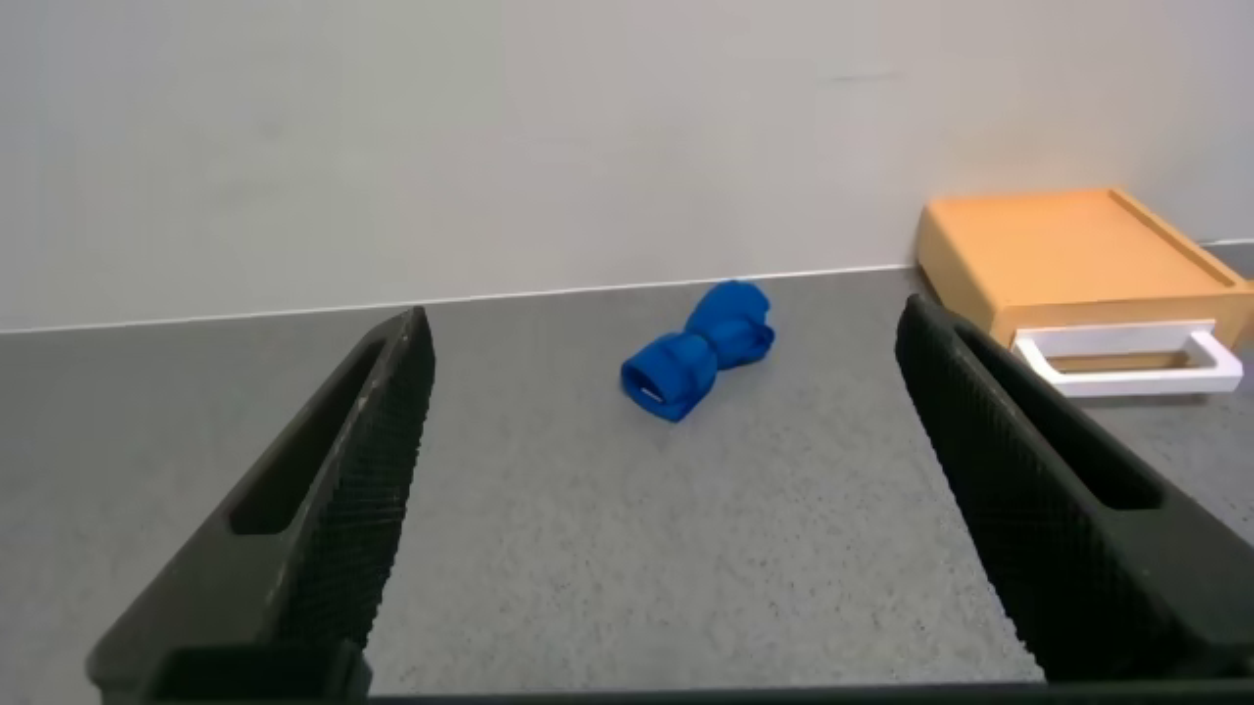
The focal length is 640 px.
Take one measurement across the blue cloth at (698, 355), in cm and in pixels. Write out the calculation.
Actual size ≈ 16.7 cm
Endpoints: (640, 404), (765, 299)
Size in the image = √((765 − 640)² + (404 − 299)²) = 163 px
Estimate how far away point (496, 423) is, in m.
0.60
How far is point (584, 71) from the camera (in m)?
0.64
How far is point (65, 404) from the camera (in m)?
0.73
